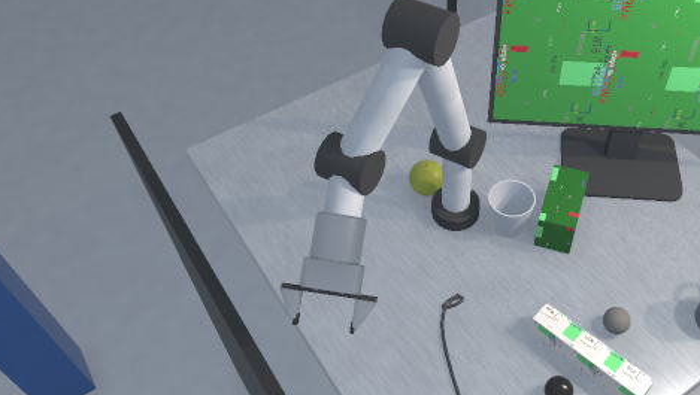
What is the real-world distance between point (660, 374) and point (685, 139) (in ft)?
5.682

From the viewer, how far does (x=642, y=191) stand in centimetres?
123.4

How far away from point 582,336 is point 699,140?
5.851ft

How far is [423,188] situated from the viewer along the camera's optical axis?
1.250 metres

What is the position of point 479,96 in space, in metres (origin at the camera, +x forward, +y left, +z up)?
(1.443, -0.273, 0.212)

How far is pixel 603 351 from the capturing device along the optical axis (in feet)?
3.323

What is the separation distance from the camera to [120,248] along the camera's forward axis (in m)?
2.430

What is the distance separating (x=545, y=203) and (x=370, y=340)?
369 millimetres

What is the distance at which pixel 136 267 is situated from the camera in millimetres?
2373

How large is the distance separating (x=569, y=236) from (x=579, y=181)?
10.7cm

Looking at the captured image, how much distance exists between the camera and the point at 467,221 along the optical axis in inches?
47.69

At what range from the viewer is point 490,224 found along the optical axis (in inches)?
48.58

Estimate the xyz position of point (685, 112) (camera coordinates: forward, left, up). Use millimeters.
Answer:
(1157, -582, 147)

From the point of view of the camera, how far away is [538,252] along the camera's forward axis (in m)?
1.186

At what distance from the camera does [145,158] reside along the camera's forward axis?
1221mm

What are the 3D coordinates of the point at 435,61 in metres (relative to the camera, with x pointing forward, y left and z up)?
(0.809, -0.100, 0.159)
